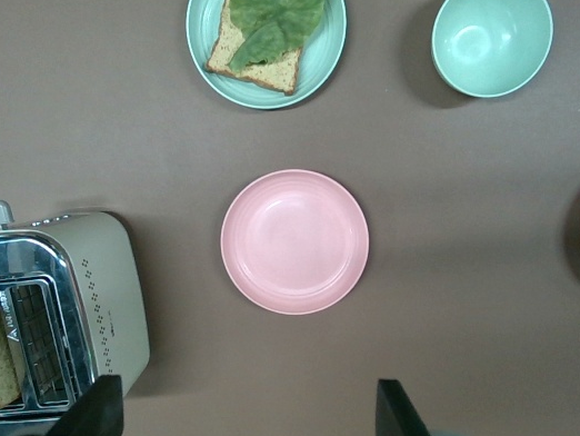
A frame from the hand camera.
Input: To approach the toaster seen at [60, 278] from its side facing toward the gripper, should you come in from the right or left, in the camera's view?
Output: Right.
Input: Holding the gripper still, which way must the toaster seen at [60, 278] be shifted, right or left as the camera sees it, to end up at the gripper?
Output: Right.
